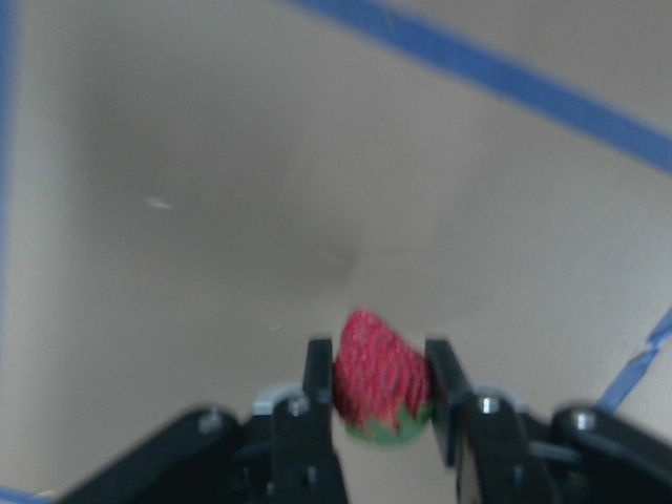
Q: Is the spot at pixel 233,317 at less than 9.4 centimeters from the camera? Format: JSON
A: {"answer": false}
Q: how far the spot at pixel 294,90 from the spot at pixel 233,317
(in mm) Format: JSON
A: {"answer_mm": 78}
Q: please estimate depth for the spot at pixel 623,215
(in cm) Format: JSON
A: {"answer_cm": 15.7}
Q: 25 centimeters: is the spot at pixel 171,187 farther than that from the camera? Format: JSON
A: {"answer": false}
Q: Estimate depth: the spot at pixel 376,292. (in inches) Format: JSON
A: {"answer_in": 6.5}
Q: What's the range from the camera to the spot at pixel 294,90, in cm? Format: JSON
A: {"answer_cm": 13.2}
